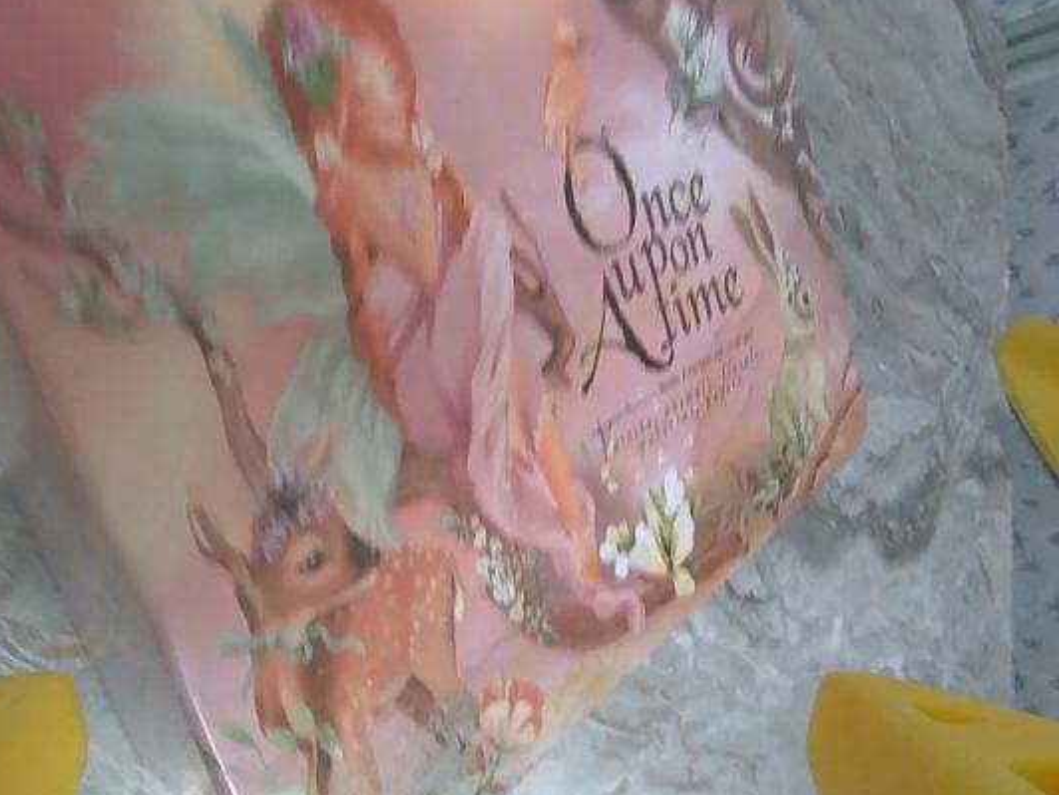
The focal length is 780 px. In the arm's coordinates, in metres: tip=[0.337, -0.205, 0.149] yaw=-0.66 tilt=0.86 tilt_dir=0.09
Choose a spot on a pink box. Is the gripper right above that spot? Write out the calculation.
Pink box: at (387, 287)
Spot straight below the gripper: (247, 647)
Gap right in the image ≈ 0.028 m
Gap up in the image ≈ 0.065 m
Image right, in the arm's axes = (cos(yaw), sin(yaw)) = (cos(-0.66), sin(-0.66)) = (0.790, -0.613)
Image up, in the arm's axes = (-sin(yaw), cos(yaw)) = (0.613, 0.790)
Move = gap right × image right + gap up × image up = 0.028 × (0.790, -0.613) + 0.065 × (0.613, 0.790) = (0.062, 0.034) m
Goal = tip + move = (0.337, -0.205) + (0.062, 0.034) = (0.399, -0.171) m
Length of the move = √(0.062² + 0.034²) = 0.071 m
Lined up (within 0.02 m)? 0.071 ≥ 0.02, so no
